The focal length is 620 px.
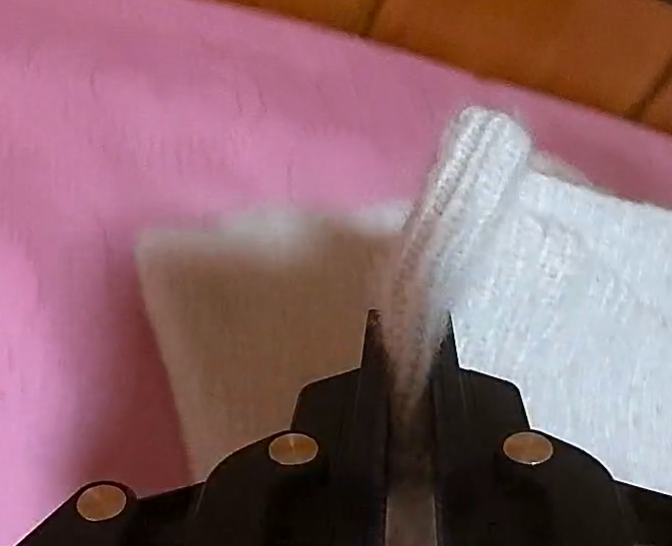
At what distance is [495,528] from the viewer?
0.069 meters

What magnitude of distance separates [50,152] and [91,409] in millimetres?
142

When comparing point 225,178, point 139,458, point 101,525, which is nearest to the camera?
point 101,525

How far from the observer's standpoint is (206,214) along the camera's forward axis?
305 mm

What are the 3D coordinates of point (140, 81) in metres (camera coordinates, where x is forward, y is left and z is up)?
(0.356, 0.124, 0.114)

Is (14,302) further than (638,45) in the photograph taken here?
No

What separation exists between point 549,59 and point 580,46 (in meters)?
0.037

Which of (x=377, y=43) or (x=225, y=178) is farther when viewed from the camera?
(x=377, y=43)

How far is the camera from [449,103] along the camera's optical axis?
48.7 centimetres

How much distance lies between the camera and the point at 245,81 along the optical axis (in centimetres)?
39.8

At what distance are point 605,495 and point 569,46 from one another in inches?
23.76

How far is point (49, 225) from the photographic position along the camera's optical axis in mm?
263

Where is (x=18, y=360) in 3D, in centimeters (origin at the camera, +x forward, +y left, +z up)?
(21.8, 12.4, -3.8)

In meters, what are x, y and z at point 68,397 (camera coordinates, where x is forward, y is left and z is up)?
(0.218, 0.103, -0.050)

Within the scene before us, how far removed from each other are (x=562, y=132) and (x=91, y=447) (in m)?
0.498

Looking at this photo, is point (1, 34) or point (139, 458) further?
point (1, 34)

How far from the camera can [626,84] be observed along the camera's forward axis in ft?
2.046

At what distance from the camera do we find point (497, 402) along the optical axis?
0.090 metres

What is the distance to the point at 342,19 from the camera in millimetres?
515

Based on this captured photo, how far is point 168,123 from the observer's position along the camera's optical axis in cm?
33.9

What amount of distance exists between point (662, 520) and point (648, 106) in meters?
0.721

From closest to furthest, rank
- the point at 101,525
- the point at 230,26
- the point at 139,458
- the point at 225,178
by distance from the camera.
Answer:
the point at 101,525
the point at 139,458
the point at 225,178
the point at 230,26

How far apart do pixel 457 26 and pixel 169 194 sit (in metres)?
0.360
